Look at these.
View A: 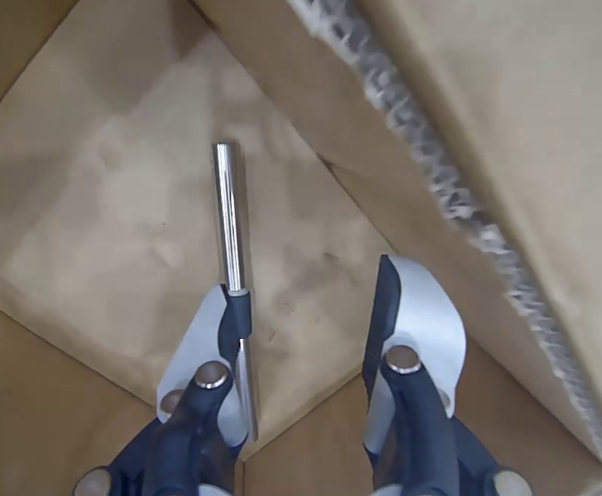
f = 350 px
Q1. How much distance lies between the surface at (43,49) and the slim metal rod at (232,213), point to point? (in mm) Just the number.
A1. 126

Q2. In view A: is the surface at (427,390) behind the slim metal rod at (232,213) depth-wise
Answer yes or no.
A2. No

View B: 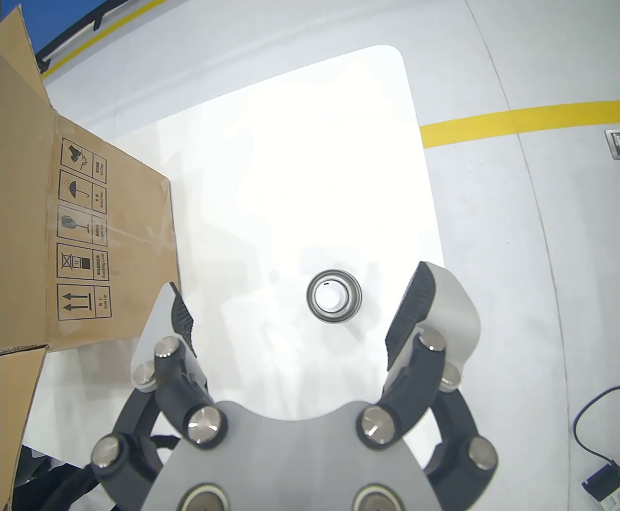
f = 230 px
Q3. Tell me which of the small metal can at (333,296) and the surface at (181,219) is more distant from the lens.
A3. surface at (181,219)

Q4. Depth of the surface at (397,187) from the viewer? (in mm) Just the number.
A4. 268

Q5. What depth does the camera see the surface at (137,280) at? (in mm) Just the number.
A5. 278

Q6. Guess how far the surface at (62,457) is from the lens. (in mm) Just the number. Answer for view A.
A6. 194

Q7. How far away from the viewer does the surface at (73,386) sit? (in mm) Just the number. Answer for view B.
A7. 381

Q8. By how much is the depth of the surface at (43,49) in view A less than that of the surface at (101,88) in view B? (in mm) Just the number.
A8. 1280

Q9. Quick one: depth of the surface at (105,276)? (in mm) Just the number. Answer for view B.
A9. 241

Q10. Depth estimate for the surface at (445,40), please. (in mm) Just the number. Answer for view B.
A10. 918

